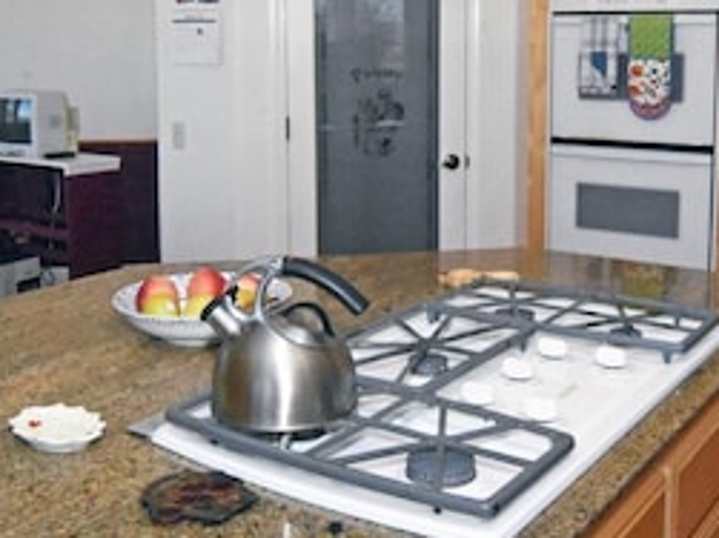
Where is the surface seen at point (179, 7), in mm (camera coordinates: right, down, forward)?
(-708, -1040, 3753)

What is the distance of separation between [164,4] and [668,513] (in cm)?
303

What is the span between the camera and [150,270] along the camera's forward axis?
231 centimetres

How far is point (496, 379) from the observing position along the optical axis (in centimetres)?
146

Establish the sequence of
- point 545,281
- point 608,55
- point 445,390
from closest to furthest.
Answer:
point 445,390 < point 545,281 < point 608,55

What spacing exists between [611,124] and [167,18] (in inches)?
71.9

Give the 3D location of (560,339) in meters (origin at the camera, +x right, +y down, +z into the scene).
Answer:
(0.34, 0.12, 1.63)

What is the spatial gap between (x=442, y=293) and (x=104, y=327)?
0.66m

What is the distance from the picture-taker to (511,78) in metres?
3.82

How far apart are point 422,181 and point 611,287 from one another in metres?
1.92

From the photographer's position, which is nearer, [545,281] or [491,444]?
[491,444]

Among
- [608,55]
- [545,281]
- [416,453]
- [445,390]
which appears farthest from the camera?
[608,55]

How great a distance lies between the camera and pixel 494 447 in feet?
4.01

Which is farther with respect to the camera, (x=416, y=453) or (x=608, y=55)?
(x=608, y=55)

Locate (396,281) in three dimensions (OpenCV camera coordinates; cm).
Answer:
(9, 2, 211)

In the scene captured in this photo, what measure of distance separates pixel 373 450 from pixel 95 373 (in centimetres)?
58

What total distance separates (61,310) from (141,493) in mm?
855

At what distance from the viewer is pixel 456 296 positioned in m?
1.90

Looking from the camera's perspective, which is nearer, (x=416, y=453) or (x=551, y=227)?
(x=416, y=453)

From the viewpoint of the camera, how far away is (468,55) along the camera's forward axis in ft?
12.4

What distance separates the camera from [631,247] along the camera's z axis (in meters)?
3.83

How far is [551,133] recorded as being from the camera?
3.91 m

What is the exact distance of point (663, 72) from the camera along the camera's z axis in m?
3.59
